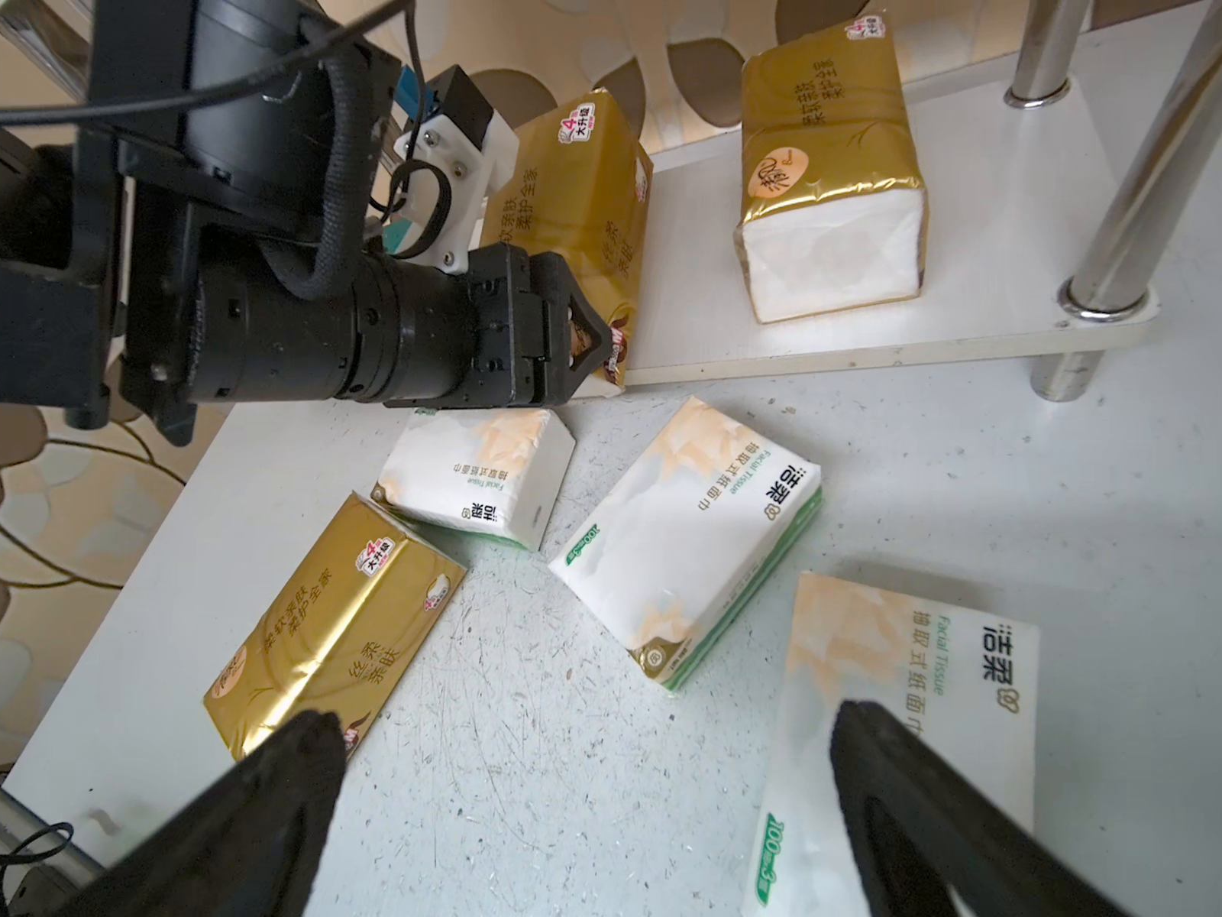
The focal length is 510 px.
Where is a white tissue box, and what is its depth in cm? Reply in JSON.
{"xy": [475, 466], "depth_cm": 36.8}
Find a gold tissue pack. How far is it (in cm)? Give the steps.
Pixel: (332, 644)
Opposite edges: (270, 605), (390, 693)
Size in pixels = √((390 - 270)² + (693 - 605)²) = 149 px
Physical size ≈ 10.0 cm
Distance = focal length · physical size / size in pixels = 510 · 10.0 / 149 = 34.2 cm
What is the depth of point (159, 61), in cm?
12.7
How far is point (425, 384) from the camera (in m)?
0.228
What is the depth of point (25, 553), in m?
0.554
